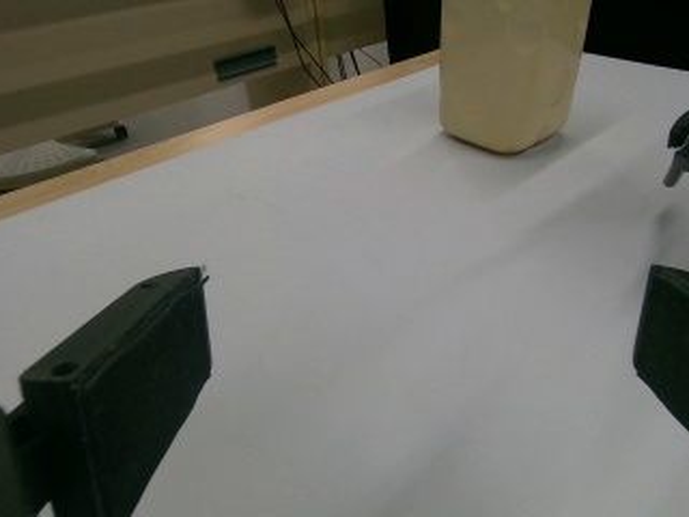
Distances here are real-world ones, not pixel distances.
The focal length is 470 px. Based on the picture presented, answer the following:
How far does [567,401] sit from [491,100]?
0.219 m

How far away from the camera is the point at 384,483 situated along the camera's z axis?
6.40 inches

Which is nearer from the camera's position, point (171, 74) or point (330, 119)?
point (330, 119)

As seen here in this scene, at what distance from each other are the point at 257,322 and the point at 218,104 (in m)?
2.154

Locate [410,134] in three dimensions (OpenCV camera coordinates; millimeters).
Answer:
(55, -103, 385)

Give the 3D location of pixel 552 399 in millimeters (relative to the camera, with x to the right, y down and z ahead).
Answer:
(82, 56, 180)

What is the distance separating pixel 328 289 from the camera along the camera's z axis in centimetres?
24.5

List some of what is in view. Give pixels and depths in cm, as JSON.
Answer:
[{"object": "cup", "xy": [511, 70], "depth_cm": 29.8}]

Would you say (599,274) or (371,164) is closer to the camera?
(599,274)

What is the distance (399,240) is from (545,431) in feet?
0.442

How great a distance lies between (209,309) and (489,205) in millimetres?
178

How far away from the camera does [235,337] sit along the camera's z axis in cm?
22.5

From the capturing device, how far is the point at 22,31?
110.9cm

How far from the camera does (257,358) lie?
0.700 feet

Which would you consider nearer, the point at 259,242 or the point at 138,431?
the point at 138,431

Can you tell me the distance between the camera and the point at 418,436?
0.175 metres

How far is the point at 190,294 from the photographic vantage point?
8.8 centimetres

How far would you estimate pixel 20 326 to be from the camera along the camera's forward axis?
246 millimetres
